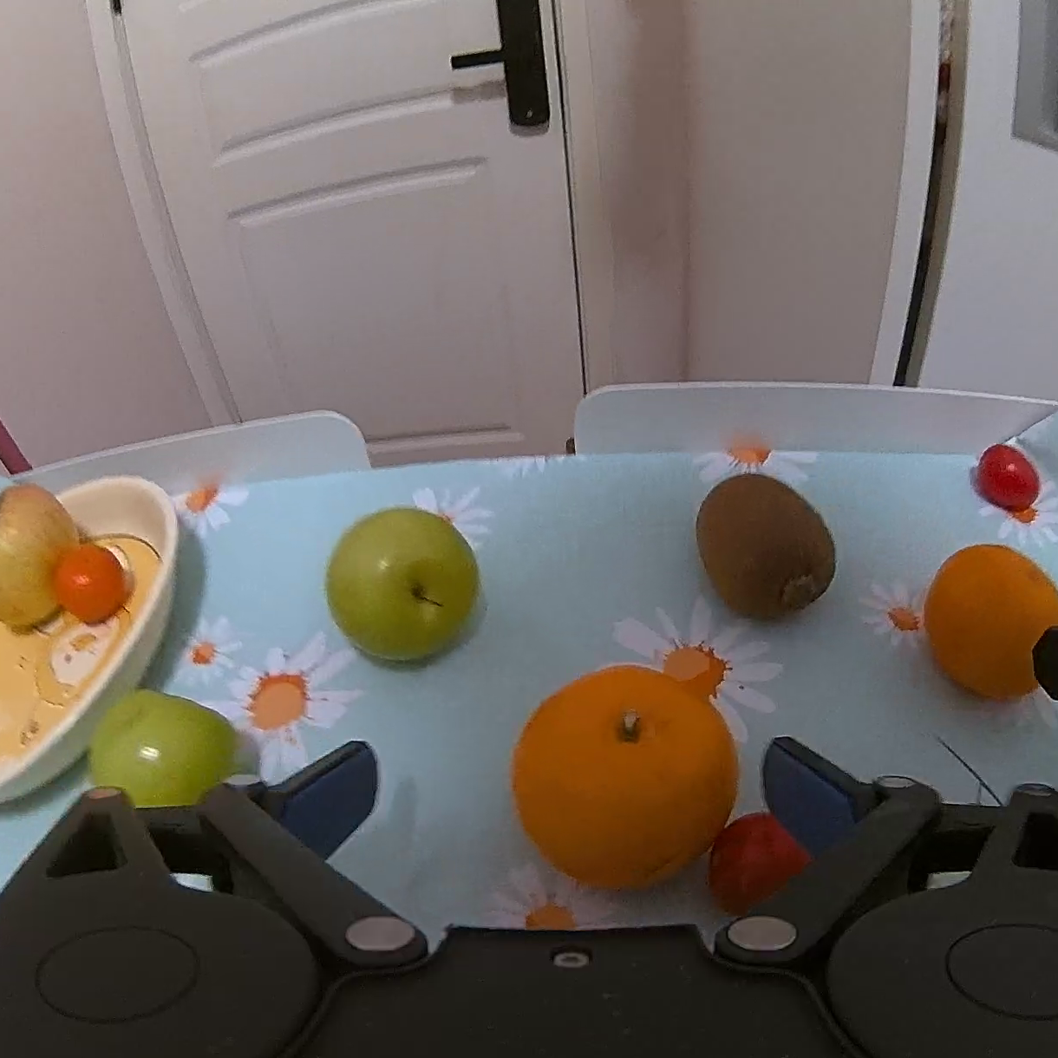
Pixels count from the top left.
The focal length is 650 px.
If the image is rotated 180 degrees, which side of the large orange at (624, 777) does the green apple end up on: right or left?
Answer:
right
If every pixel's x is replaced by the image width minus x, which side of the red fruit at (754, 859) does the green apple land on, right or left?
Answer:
right
